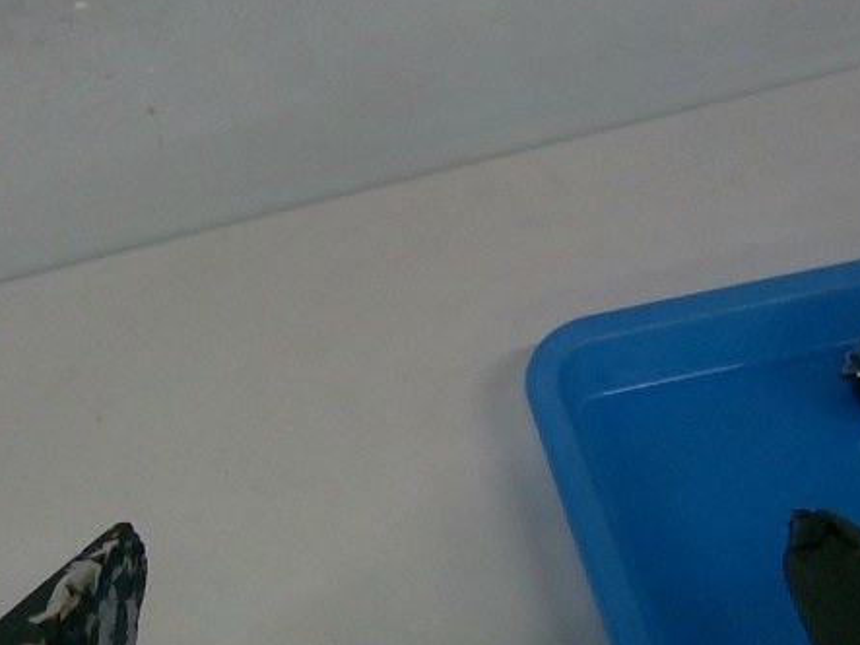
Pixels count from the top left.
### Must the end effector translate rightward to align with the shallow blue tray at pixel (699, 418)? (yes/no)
yes

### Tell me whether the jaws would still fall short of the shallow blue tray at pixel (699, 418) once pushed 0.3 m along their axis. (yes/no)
no

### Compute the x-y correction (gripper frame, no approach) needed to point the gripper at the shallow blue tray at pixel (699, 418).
right 0.118 m; down 0.118 m

